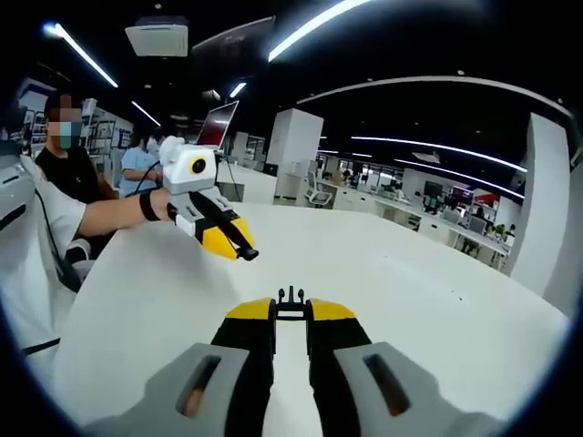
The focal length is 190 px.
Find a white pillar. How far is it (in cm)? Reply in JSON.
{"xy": [296, 132], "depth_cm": 505.3}
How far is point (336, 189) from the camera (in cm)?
368.1
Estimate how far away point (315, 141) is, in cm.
532.7
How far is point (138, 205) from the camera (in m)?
0.27
